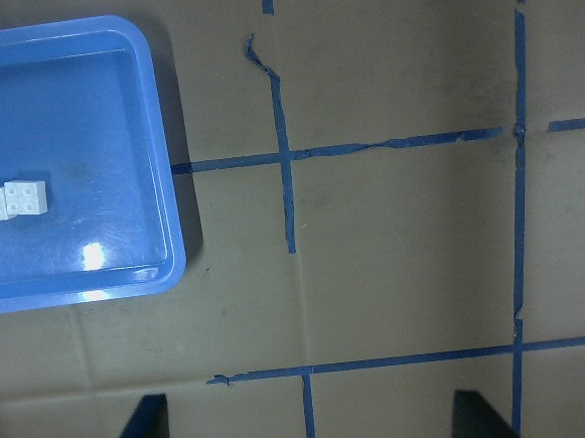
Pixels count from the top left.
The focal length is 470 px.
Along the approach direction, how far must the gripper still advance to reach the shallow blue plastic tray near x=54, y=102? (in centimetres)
I'd say 31.5 cm.

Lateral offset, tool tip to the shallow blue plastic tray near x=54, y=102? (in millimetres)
My estimate is 228 mm to the left.

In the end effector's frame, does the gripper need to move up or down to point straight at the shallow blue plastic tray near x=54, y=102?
The gripper should go up.

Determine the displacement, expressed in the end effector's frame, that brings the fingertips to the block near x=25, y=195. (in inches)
Go 10.1 in to the left, 2.7 in up and 12.1 in forward.

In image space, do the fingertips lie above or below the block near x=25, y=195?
In the image, the fingertips are below the block near x=25, y=195.

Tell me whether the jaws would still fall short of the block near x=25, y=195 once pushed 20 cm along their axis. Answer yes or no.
Yes.

